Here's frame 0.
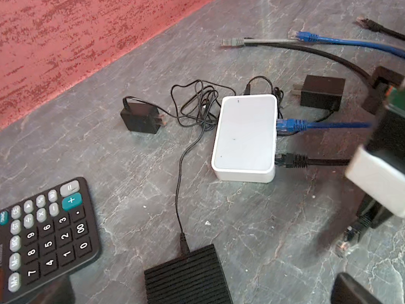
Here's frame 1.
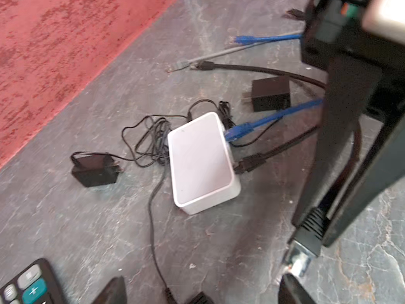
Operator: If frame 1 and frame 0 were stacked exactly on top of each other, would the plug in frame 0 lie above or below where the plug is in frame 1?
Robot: above
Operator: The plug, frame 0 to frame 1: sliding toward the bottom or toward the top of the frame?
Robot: toward the bottom
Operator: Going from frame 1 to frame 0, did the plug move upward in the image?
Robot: yes
